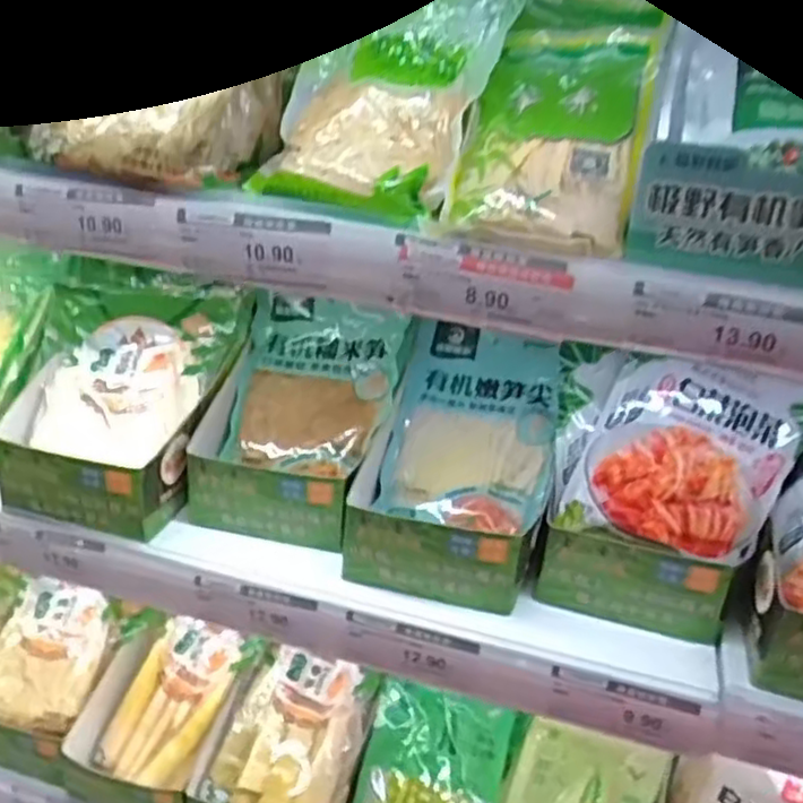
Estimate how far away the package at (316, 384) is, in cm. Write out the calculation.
Edge pixels: (337, 300), (297, 475)
Physical size: about 15.9 cm
Size in pixels = sqrt((337 - 297)^2 + (475 - 300)^2) = 180 px
Focal length: about 800 px
Depth = focal length * physical size / size in pixels = 800 * 15.9 / 180 = 70.7 cm
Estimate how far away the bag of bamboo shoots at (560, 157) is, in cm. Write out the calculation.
Edge pixels: (573, 34), (529, 246)
Physical size: about 13.4 cm
Size in pixels = sqrt((573 - 529)^2 + (246 - 34)^2) = 217 px
Depth = focal length * physical size / size in pixels = 800 * 13.4 / 217 = 49.4 cm
